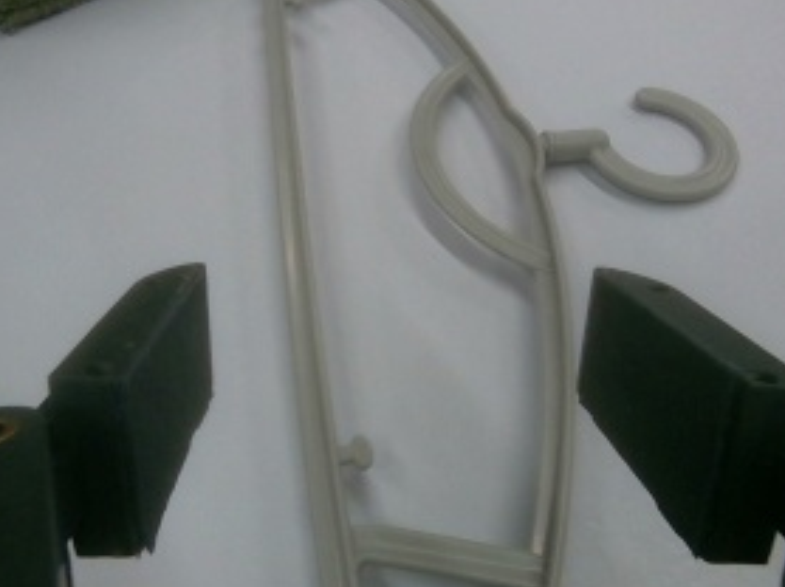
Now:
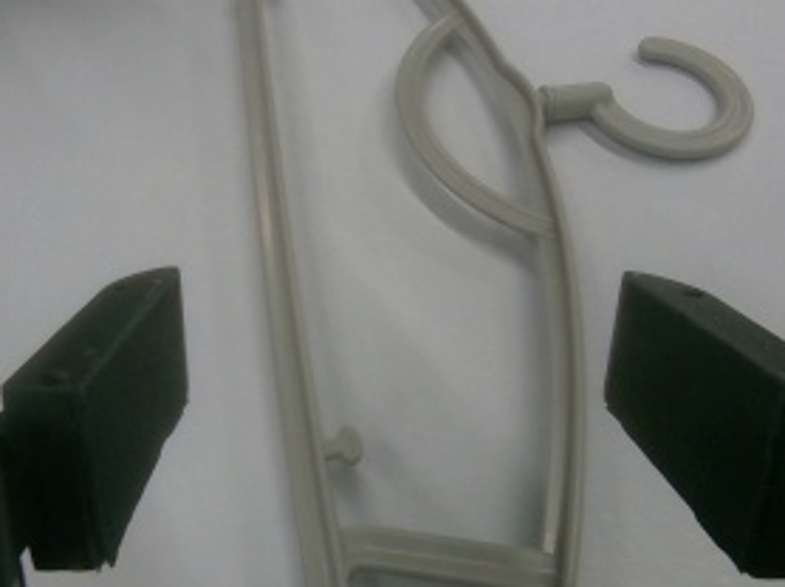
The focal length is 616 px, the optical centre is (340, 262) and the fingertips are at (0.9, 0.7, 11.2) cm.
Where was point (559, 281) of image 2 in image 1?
[554, 310]
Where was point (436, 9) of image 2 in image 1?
[449, 56]
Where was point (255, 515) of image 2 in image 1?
[274, 512]
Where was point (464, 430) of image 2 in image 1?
[465, 442]
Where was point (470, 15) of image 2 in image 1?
[479, 62]
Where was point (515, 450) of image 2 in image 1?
[510, 461]
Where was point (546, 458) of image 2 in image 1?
[538, 468]
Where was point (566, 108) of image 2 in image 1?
[565, 151]
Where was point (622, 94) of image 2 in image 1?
[618, 140]
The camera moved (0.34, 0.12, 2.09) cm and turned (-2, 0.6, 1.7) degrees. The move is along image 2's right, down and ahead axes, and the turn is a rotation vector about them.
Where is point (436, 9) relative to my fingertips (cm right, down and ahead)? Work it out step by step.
Match in image 1: (449, 56)
Lens distortion: small
Without the rotation = (449, 56) rotated by (2, -0.6, -1.7) degrees = (437, 29)
Disparity in y = 29 - 9 = 20 px
Pixels from centre = 29 - 262 = -233 px
Depth = (focal length * move down - pixels from centre * move ahead) / disparity = (616 * 0.12 - (-233) * 2.09) / 20 = (73.92 - (-486.97)) / 20 = 560.89 / 20 = 28.0 cm
Right of the camera = (x - centre x) * depth / focal length = (436 - 340) * 28.0 / 616 = 4.4 cm
Down from the camera = (y - centre y) * depth / focal length = (9 - 262) * 28.0 / 616 = -11.5 cm
Offset = (right, down, depth) - fingertips = (4.4, -11.5, 28.0) - (0.9, 0.7, 11.2) = (3.5, -12.2, 16.8) cm
Between the fingers? no
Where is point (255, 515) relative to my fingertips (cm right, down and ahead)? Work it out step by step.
Match in image 1: (274, 512)
Lens distortion: small, but the parallax is too slight for a reliable depth
Depth ≈ 16.8 cm
Right of the camera = (x - centre x) * depth / focal length = (255 - 340) * 16.8 / 616 = -2.3 cm
Down from the camera = (y - centre y) * depth / focal length = (515 - 262) * 16.8 / 616 = 6.9 cm
Offset = (right, down, depth) - fingertips = (-2.3, 6.9, 16.8) - (0.9, 0.7, 11.2) = (-3.2, 6.2, 5.6) cm
Between the fingers? no
